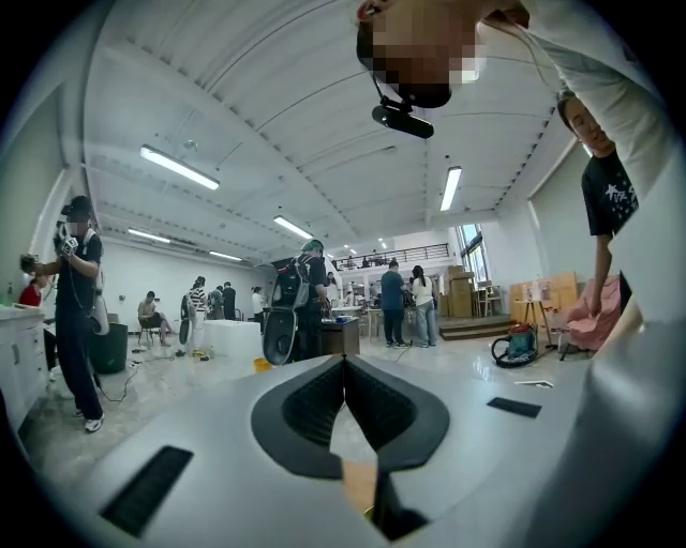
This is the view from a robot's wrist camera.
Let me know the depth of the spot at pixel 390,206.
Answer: 320.6 cm
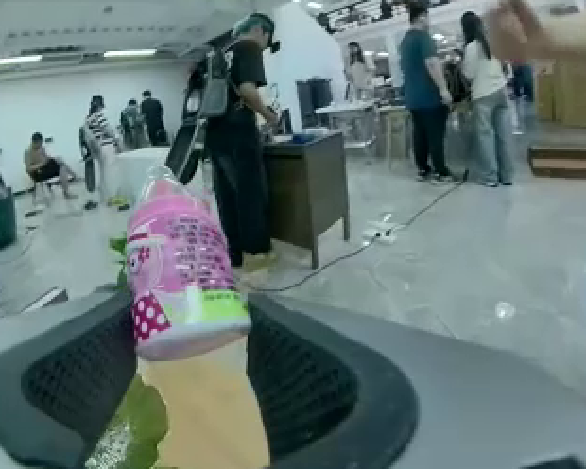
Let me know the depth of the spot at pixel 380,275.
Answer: 170.4 cm
